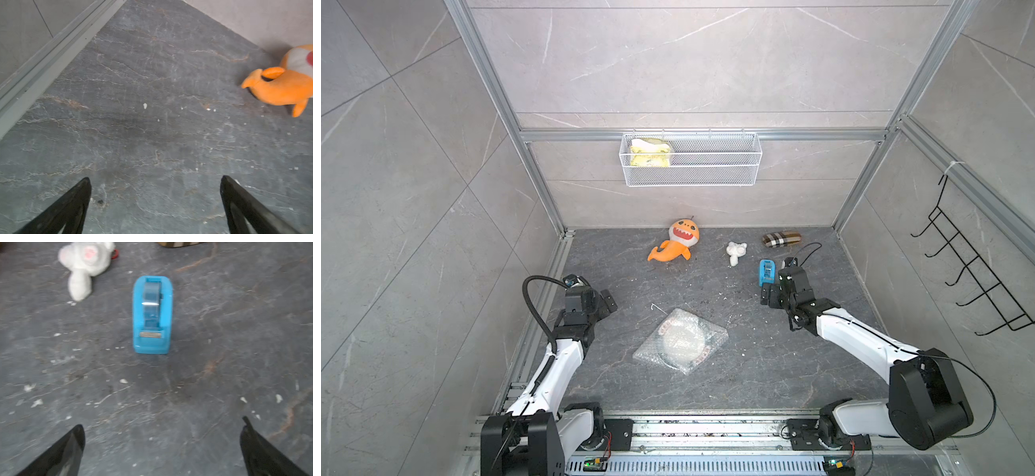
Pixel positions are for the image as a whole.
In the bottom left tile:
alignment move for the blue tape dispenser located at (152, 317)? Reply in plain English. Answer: I'd say 2.0 cm left and 2.6 cm up.
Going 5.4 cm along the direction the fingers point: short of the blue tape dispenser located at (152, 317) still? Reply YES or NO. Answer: YES
